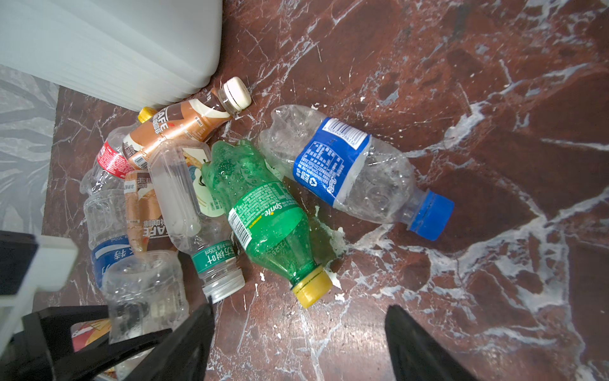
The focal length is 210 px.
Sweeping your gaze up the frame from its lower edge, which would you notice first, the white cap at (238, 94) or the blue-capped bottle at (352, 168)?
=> the blue-capped bottle
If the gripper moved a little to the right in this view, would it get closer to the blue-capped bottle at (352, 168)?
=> yes
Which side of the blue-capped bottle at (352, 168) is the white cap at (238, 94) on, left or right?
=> left
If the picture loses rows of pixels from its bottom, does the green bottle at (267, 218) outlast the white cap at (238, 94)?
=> no
